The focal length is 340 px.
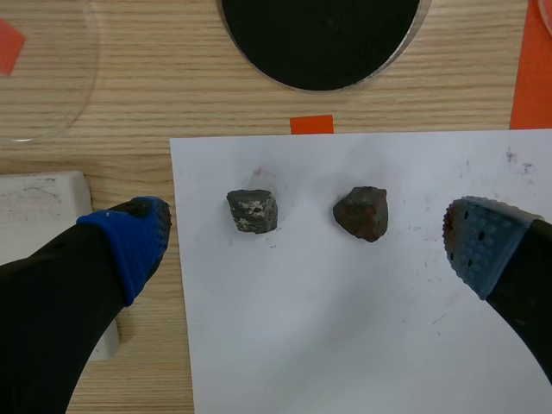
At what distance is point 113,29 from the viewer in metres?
0.151

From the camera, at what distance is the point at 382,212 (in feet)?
0.502

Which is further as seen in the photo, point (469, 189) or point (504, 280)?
point (469, 189)

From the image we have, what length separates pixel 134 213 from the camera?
0.305 feet

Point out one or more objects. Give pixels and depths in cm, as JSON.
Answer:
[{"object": "black dish", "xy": [321, 39], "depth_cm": 14.7}, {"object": "brown mineral", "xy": [361, 213], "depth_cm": 15.0}, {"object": "white block", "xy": [39, 203], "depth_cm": 15.8}, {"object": "grey mineral", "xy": [252, 211], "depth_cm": 14.6}]

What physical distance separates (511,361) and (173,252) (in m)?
0.196

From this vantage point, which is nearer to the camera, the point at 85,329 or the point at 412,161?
the point at 85,329

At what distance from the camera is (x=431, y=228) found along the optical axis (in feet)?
0.559

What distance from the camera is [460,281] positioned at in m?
0.177

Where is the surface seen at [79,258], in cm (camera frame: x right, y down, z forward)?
(-4.4, 1.0, 7.4)

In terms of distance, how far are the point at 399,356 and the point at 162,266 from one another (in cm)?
14.0

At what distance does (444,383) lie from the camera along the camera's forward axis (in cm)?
19.3

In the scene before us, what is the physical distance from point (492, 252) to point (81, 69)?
17.9 centimetres

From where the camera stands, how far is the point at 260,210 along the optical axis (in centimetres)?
14.7

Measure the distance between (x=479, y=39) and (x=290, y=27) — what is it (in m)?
0.084

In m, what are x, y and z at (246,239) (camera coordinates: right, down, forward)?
(-0.017, 0.013, 0.174)

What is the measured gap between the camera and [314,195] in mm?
168

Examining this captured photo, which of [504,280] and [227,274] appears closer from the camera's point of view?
[504,280]
